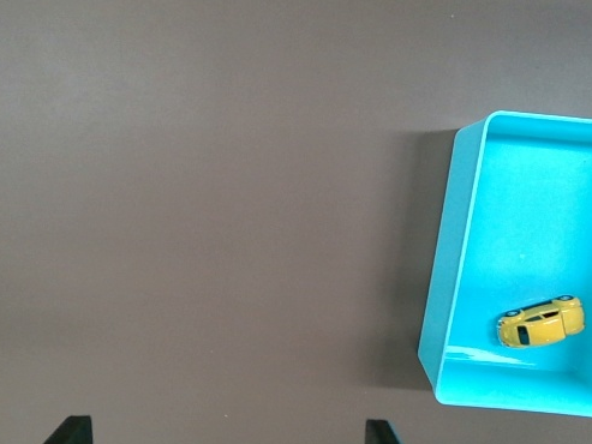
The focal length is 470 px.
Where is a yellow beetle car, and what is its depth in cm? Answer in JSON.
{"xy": [542, 324], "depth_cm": 57.3}
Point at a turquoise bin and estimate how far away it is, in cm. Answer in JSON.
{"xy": [542, 223], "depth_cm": 57.7}
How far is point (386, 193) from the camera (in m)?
0.577
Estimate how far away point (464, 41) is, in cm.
54.0
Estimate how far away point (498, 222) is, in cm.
57.8
